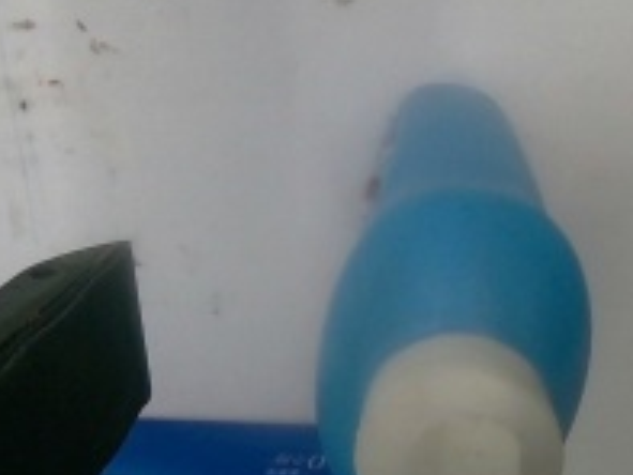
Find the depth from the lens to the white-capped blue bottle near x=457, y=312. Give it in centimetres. 11.6 centimetres from the camera.
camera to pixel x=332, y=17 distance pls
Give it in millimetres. That's 268 millimetres.
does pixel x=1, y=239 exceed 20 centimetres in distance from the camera yes
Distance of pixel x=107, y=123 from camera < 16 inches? yes
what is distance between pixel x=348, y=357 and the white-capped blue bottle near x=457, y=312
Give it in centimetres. It's about 2.2 centimetres.
